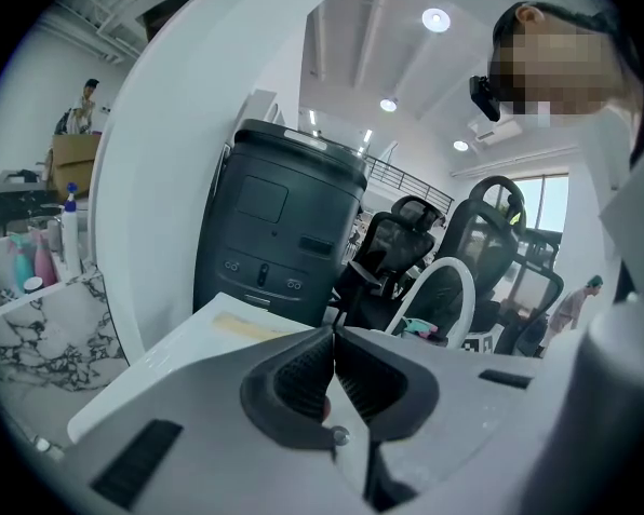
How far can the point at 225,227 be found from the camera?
494 millimetres

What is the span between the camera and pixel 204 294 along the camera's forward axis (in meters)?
0.537

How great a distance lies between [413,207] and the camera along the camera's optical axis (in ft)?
2.628

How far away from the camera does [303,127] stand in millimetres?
4502

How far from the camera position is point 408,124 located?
3.597 m

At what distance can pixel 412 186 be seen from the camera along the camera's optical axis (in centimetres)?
462.8

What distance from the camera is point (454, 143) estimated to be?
3.369 m

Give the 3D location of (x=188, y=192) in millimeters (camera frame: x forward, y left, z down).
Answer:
(330, 338, -159)

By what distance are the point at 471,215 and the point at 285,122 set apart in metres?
2.424

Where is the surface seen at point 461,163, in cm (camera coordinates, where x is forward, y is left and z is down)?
(380.2, -457.2, -305.2)

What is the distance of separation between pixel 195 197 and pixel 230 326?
0.345 metres

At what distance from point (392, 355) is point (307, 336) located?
0.049 metres

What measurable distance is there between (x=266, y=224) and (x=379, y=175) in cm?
527.0

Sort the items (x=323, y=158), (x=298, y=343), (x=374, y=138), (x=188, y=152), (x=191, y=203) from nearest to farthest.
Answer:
1. (x=298, y=343)
2. (x=188, y=152)
3. (x=191, y=203)
4. (x=323, y=158)
5. (x=374, y=138)

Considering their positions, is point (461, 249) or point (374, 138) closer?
point (461, 249)

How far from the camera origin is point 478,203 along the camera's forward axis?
326mm

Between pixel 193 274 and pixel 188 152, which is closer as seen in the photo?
pixel 188 152

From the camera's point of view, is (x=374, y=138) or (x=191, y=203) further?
(x=374, y=138)

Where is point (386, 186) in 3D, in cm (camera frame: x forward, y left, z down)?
(469.9, -204.5, -227.6)

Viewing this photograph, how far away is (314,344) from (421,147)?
6074 mm

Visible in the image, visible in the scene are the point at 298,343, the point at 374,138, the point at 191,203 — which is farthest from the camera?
the point at 374,138

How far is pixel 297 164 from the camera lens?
453 millimetres

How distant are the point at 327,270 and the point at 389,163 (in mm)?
5450
